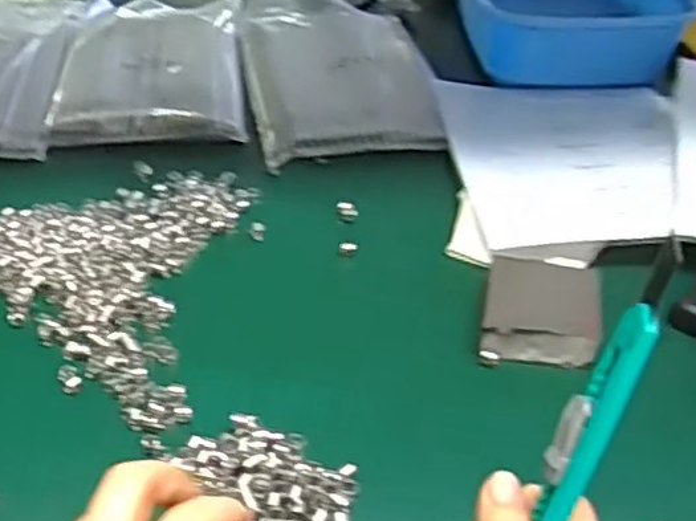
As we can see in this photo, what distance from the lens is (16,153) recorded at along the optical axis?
722 millimetres

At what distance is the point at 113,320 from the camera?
0.54m

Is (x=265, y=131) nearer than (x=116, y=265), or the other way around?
(x=116, y=265)

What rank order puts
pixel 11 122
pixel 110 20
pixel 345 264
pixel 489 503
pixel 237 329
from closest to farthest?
pixel 489 503, pixel 237 329, pixel 345 264, pixel 11 122, pixel 110 20

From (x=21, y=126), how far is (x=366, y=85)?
0.33 m

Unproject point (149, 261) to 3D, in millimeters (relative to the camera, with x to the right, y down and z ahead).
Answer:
(-149, 0, 605)

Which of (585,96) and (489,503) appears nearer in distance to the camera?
(489,503)

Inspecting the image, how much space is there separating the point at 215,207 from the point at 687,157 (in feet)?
1.28

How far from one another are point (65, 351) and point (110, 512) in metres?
0.28

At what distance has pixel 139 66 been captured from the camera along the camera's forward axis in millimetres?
855

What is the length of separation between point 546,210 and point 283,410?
276 mm

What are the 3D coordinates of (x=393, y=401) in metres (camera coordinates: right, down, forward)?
(0.027, 0.087, 0.512)

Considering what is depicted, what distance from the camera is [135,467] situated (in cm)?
27.8

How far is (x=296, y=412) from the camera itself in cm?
50.2

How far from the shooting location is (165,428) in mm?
471

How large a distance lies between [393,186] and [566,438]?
0.42m

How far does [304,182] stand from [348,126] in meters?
0.08

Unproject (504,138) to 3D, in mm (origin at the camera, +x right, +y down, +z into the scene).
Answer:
(141, -110, 827)

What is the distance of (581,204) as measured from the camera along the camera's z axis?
669 millimetres

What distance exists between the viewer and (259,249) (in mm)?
636

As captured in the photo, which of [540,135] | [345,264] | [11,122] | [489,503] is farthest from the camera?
[540,135]

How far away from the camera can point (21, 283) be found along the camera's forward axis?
0.57 meters

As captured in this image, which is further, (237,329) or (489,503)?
(237,329)
